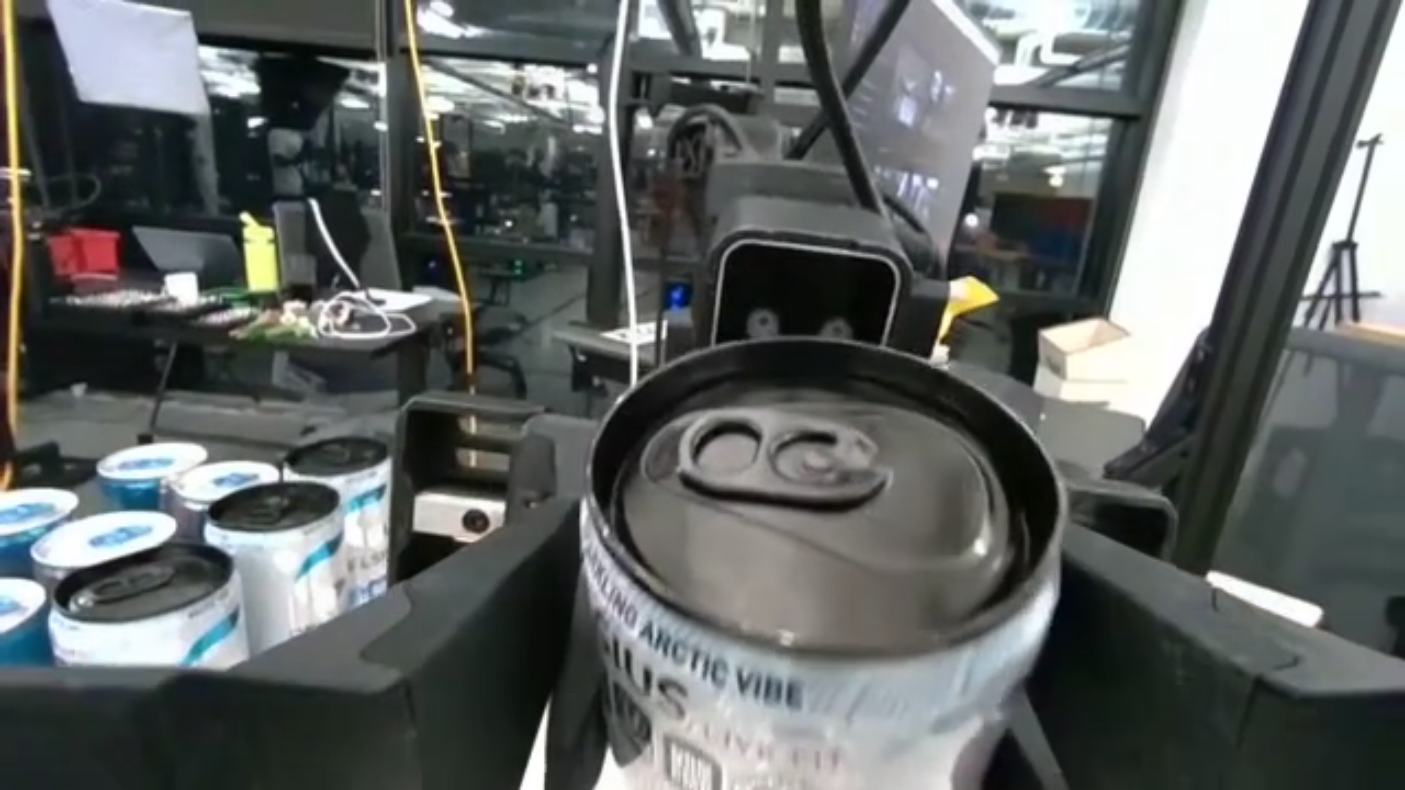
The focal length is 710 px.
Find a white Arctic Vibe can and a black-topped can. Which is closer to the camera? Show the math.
White Arctic Vibe can: at (343, 461), depth ≈ 38.8 cm
Black-topped can: at (822, 514), depth ≈ 7.8 cm
Compare the depths: 7.8 < 38.8
Closer: black-topped can
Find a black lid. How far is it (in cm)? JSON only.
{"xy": [159, 580], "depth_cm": 26.6}
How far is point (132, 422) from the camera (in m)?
2.977
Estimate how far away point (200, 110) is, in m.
2.725
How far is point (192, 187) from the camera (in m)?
3.061
